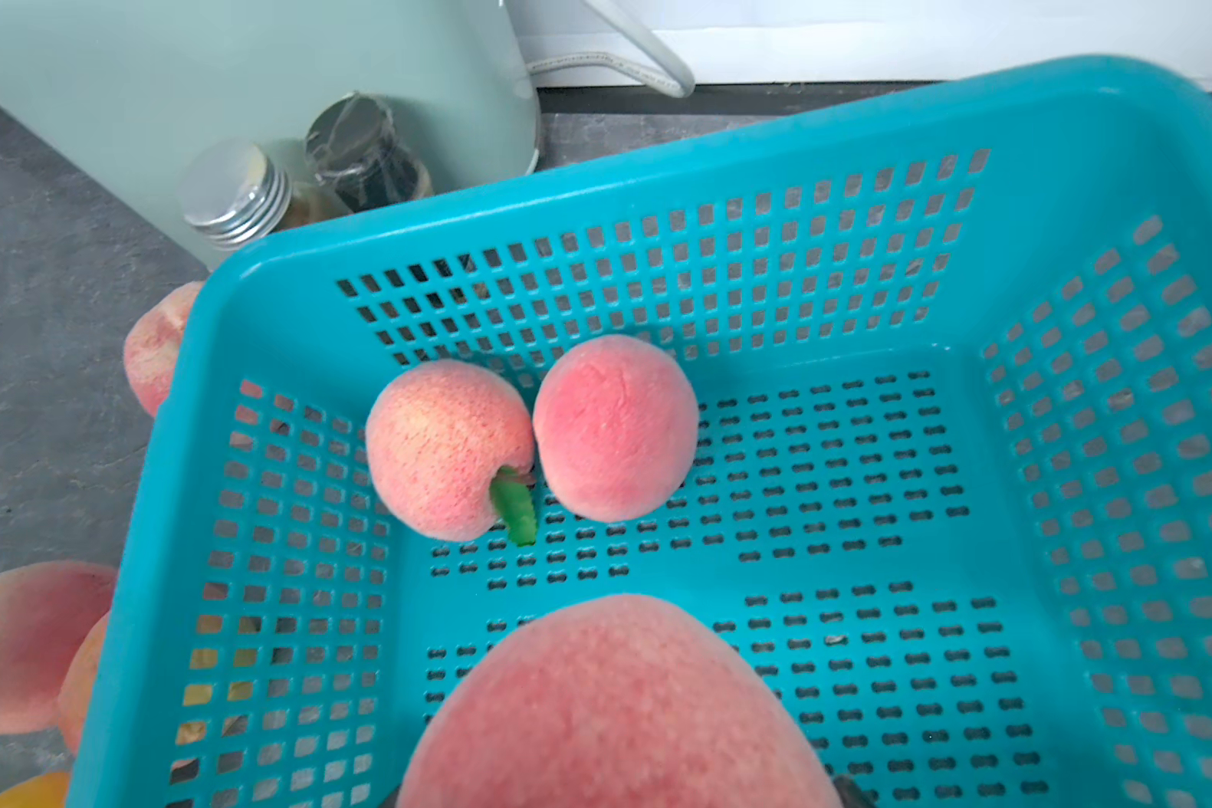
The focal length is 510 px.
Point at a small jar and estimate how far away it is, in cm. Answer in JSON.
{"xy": [239, 196], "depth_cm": 20.0}
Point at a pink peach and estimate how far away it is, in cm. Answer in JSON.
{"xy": [449, 429], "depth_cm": 20.4}
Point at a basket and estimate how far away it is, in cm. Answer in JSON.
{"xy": [990, 298], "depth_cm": 21.8}
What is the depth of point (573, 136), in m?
0.336
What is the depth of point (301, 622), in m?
0.207
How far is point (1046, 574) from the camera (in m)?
0.204
